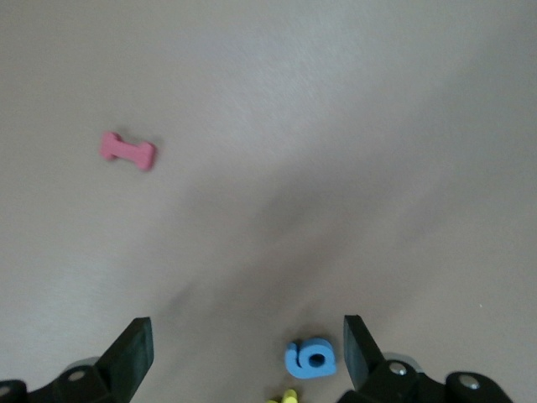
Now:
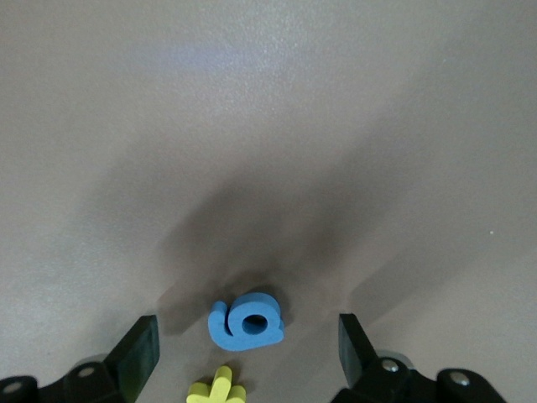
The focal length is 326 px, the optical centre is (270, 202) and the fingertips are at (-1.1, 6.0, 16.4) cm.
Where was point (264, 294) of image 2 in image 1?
[323, 339]
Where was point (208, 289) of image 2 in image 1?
[285, 334]
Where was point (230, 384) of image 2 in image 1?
[296, 401]
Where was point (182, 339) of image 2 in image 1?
[263, 367]
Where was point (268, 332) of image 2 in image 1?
[325, 367]
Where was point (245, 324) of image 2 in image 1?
[310, 360]
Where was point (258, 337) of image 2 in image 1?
[318, 370]
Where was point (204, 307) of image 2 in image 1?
[281, 346]
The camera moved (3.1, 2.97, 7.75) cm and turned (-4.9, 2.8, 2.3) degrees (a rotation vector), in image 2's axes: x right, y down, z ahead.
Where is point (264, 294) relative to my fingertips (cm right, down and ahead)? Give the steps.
In image 1: (323, 339)
Lens distortion: small
With the camera's turn undone = (323, 339) rotated by (4.9, -2.8, -2.3) degrees = (310, 305)
Disparity in x = 310 - 264 = 46 px
Pixels from centre = 310 - 270 = 40 px
Depth = (focal length · move right - pixels from centre · move ahead) / disparity = (326 · 3.1 - 40 · 7.75) / 46 = (1010.6 - 310) / 46 = 700.6 / 46 = 15.2 cm
Right of the camera = (x - centre x) · depth / focal length = (264 - 270) · 15.2 / 326 = -0.3 cm
Down from the camera = (y - centre y) · depth / focal length = (294 - 202) · 15.2 / 326 = 4.3 cm
Offset = (right, down, depth) - fingertips = (-0.3, 4.3, 15.2) - (-1.1, 6.0, 16.4) = (0.8, -1.7, -1.2) cm
Would the fingertips close on that exact spot? no
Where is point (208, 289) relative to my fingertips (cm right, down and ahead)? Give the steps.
In image 1: (285, 334)
Lens distortion: small
With the camera's turn undone = (285, 334) rotated by (4.9, -2.8, -2.3) degrees = (273, 302)
Disparity in x = 273 - 208 = 65 px
Pixels from centre = 273 - 270 = 3 px
Depth = (focal length · move right - pixels from centre · move ahead) / disparity = (326 · 3.1 - 3 · 7.75) / 65 = (1010.6 - 23.25) / 65 = 987.35 / 65 = 15.2 cm
Right of the camera = (x - centre x) · depth / focal length = (208 - 270) · 15.2 / 326 = -2.9 cm
Down from the camera = (y - centre y) · depth / focal length = (289 - 202) · 15.2 / 326 = 4.1 cm
Offset = (right, down, depth) - fingertips = (-2.9, 4.1, 15.2) - (-1.1, 6.0, 16.4) = (-1.8, -1.9, -1.2) cm
Would the fingertips close on that exact spot? no
